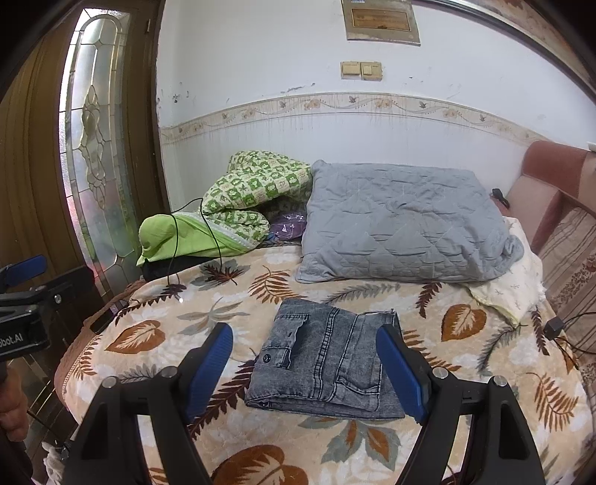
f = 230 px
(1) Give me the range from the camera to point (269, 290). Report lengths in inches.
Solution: 22.3 in
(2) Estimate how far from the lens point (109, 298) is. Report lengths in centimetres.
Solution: 75.2 cm
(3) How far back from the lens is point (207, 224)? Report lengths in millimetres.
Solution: 616 mm
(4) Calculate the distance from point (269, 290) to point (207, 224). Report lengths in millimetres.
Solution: 268 mm
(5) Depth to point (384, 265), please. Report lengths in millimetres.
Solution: 540 mm
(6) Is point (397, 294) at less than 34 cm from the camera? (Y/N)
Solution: N
